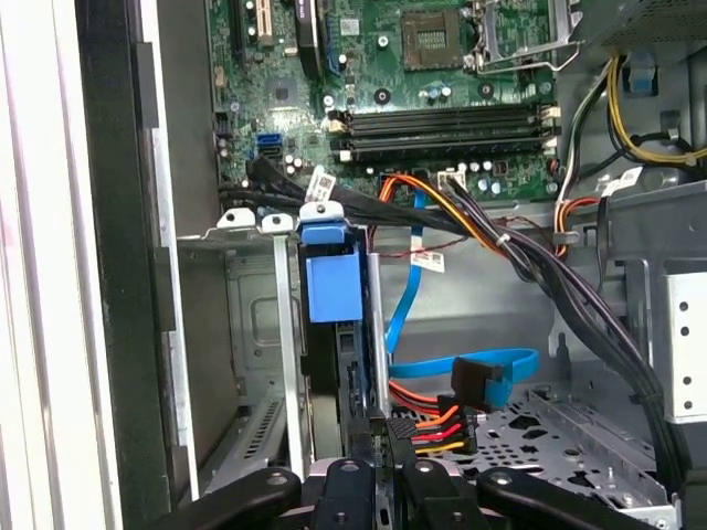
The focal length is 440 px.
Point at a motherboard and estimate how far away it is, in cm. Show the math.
Pixel: (365, 88)
Endpoints: (213, 100), (554, 100)
Span in the image = 554 - 213 = 341 px
Real span ≈ 24.5 cm
Distance from the camera = focal length * real span / span in the image = 440 * 24.5 / 341 = 31.6 cm
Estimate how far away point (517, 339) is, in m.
0.34
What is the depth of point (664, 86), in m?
0.33
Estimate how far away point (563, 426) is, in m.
0.27
